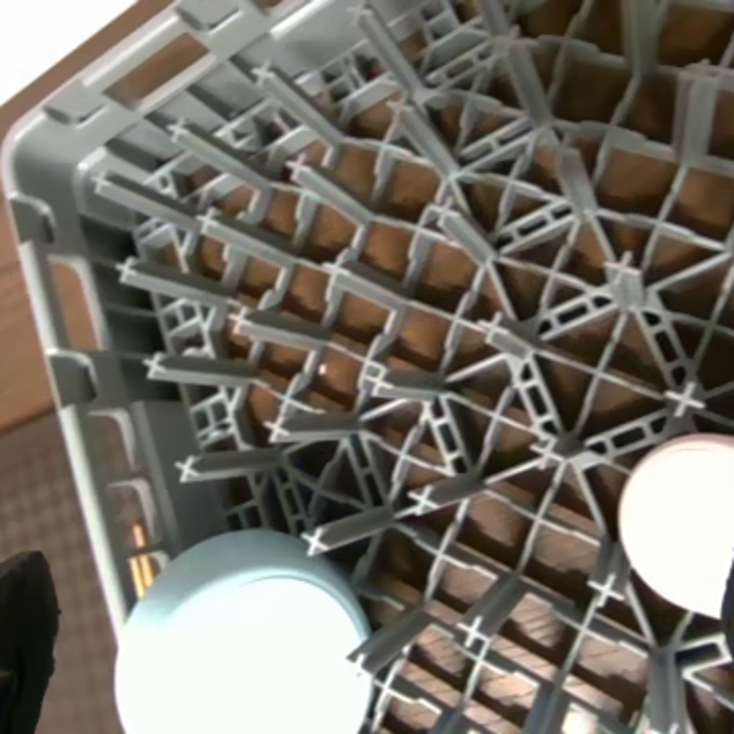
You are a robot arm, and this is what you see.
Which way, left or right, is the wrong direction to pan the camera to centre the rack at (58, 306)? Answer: Right
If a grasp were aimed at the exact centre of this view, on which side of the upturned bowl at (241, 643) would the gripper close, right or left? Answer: Right
